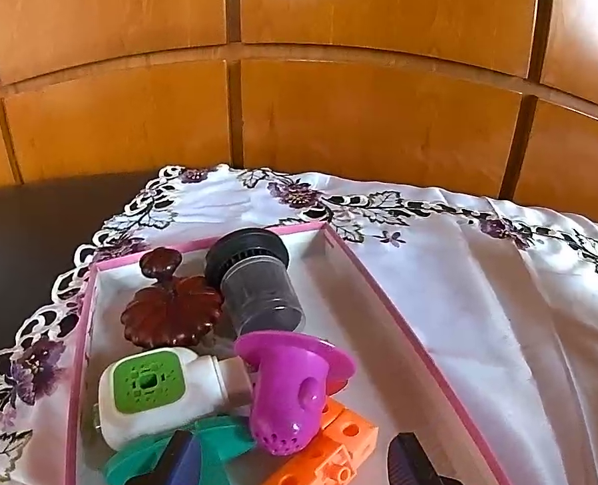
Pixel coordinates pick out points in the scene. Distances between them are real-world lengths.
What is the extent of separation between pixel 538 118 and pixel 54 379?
1.963 feet

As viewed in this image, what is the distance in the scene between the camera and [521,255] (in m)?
0.367

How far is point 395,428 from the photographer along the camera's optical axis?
0.194 m

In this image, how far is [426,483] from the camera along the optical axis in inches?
3.05

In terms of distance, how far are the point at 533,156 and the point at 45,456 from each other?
618 millimetres

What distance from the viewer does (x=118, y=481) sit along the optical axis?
0.467 feet

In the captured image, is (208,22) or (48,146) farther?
(48,146)

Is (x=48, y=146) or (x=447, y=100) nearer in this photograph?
(x=447, y=100)

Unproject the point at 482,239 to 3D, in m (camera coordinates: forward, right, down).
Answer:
(0.386, 0.184, -0.010)

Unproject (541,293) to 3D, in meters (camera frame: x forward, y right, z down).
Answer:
(0.318, 0.215, 0.035)

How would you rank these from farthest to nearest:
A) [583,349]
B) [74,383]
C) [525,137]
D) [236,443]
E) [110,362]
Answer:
[525,137] > [583,349] > [110,362] > [74,383] > [236,443]

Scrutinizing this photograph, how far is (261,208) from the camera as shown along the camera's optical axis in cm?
40.5

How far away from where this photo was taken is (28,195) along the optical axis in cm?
50.3

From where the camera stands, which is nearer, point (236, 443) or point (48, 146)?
point (236, 443)

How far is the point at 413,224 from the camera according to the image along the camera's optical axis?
0.395 metres

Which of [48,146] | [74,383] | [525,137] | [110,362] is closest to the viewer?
[74,383]

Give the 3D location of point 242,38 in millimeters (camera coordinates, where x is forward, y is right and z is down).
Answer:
(460, -67, -256)

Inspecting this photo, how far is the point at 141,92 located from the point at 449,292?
0.449m

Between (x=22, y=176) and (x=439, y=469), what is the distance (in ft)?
2.284

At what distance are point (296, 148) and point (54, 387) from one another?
0.410 meters

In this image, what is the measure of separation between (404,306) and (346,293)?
45 mm

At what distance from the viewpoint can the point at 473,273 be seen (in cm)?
33.4

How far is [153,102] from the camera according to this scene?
0.505 meters
